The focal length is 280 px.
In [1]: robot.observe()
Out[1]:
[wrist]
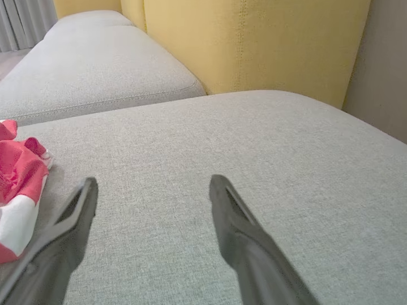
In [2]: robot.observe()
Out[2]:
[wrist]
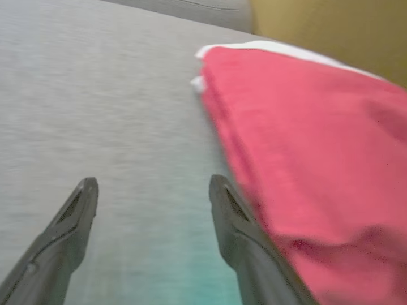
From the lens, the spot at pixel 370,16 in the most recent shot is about 426 millimeters away.
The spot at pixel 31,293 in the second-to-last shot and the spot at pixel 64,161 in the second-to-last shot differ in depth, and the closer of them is the spot at pixel 31,293 in the second-to-last shot.
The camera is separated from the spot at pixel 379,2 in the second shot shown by 413 millimeters.
